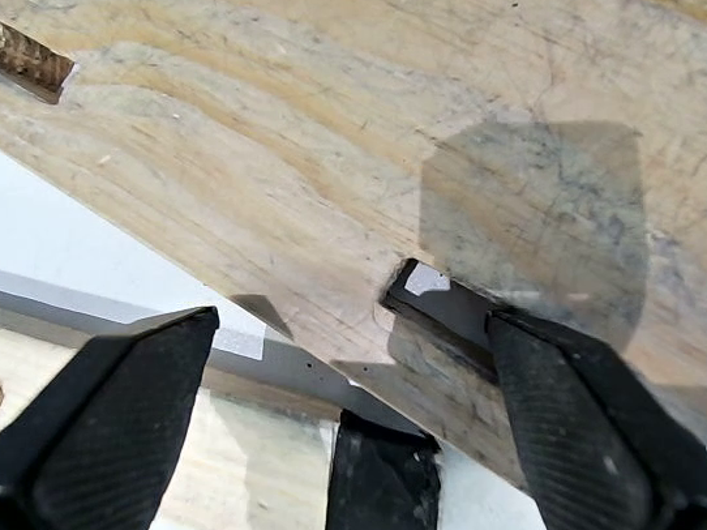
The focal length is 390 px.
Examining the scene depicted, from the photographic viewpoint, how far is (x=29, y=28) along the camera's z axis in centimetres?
13.0

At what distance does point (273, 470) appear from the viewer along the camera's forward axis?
0.325 feet

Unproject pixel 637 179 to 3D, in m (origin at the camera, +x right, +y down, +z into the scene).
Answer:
(0.067, -0.020, 0.094)

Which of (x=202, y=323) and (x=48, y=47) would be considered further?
(x=48, y=47)

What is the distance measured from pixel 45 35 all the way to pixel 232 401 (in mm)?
125

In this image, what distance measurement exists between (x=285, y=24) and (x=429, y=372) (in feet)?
0.340

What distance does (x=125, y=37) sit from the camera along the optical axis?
4.94 inches

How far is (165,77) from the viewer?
0.121m

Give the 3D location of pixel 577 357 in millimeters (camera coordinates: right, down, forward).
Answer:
(38, 16, 65)

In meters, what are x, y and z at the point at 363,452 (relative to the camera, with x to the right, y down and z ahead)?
(0.003, 0.049, 0.099)

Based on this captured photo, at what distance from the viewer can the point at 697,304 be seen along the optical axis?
85 mm

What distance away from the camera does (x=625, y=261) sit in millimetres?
90

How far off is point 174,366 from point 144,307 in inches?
2.30

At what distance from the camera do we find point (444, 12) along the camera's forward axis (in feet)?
0.366

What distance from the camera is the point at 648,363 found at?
8.5cm

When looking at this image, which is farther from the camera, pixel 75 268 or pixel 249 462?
pixel 75 268

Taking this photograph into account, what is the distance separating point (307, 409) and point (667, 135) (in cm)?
11.3

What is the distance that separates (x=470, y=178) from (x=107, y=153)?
3.95 inches

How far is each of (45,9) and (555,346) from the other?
171 mm

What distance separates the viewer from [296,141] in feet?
0.364
